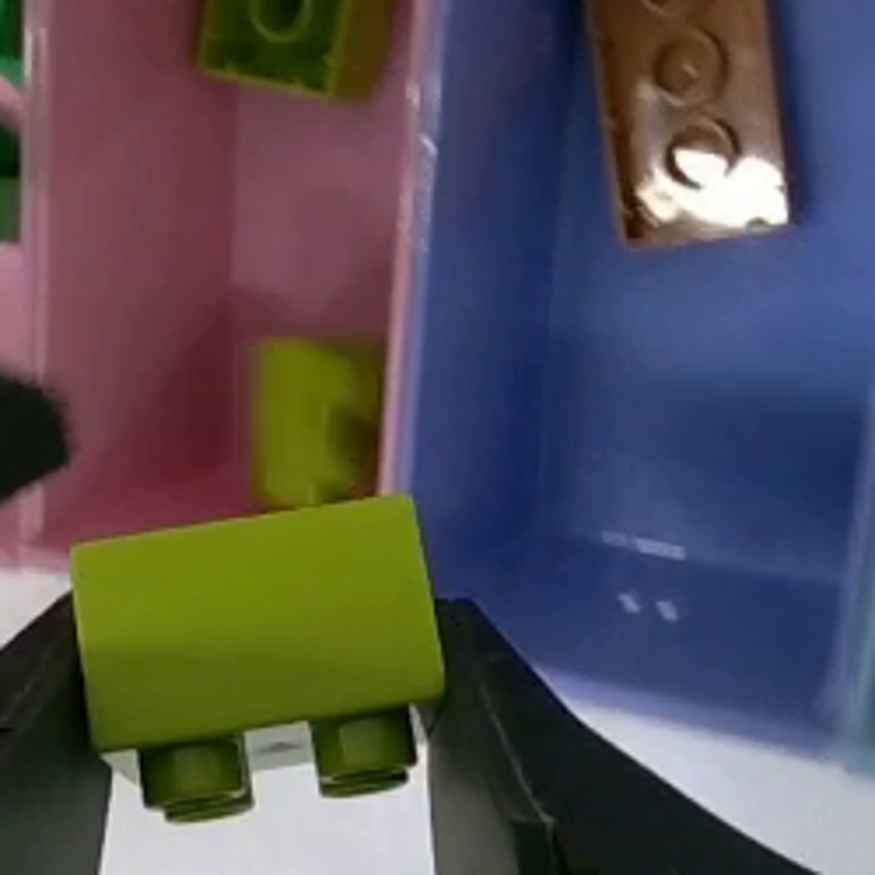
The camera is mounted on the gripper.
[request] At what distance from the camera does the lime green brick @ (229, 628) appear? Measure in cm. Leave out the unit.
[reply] 12.7
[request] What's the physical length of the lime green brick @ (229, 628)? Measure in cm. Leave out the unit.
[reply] 3.3
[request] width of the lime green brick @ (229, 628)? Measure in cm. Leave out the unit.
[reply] 1.9
